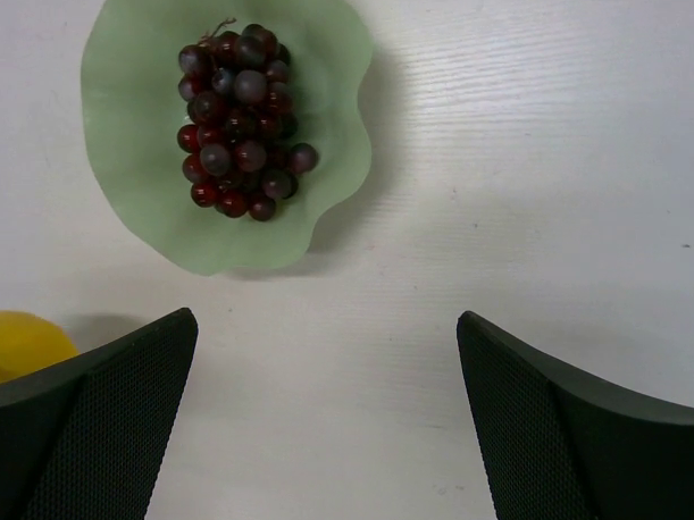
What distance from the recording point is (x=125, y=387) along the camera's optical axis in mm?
100

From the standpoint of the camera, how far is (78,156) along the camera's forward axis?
1.370ft

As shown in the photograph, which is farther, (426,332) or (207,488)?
(207,488)

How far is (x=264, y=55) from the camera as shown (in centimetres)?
27.8

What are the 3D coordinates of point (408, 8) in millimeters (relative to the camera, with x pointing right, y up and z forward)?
(41, 170, 302)

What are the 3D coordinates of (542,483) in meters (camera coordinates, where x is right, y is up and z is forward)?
(0.038, -0.044, 0.086)

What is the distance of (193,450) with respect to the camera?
1.410 feet

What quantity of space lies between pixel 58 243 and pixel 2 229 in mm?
81

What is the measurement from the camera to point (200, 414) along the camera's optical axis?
1.376ft

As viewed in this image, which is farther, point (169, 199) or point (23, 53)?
point (23, 53)

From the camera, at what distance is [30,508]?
0.072 meters

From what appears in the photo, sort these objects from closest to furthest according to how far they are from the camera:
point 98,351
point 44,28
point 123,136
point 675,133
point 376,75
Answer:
point 98,351, point 675,133, point 376,75, point 123,136, point 44,28

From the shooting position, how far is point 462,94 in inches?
11.78

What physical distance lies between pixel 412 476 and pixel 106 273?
340mm

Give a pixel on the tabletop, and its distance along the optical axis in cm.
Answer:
(492, 160), 30.0 cm

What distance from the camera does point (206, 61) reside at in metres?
0.286

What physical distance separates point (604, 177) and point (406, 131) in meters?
0.132

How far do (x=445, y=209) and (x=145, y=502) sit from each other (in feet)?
0.838
